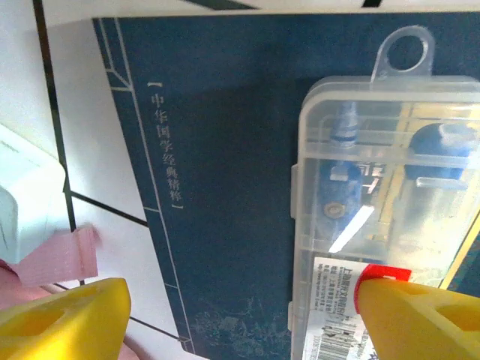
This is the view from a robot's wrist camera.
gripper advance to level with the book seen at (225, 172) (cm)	2
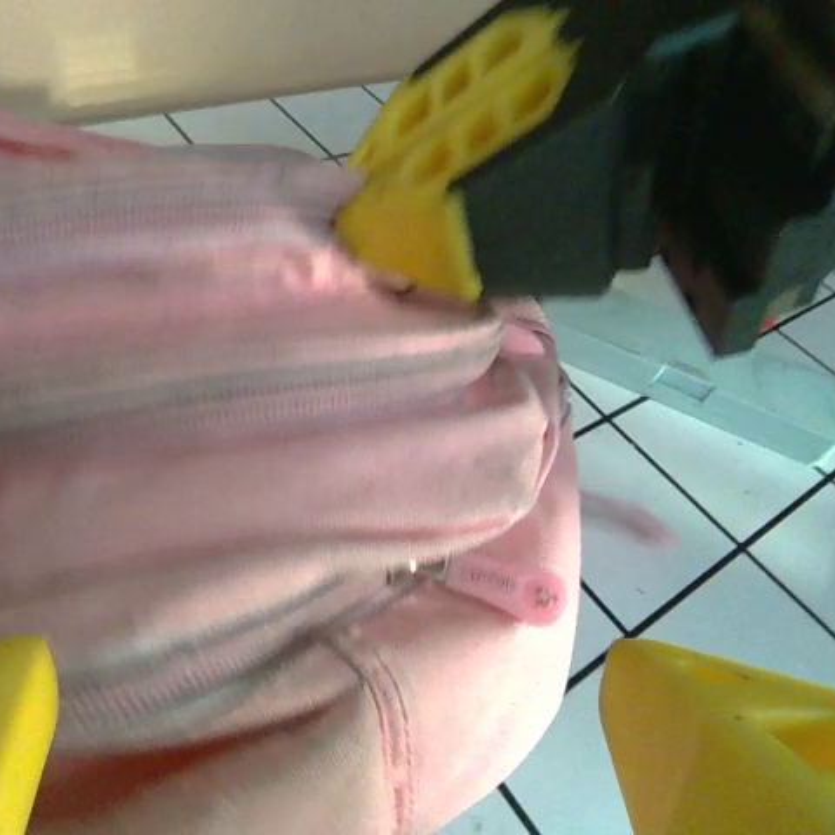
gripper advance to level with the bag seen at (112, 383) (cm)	7
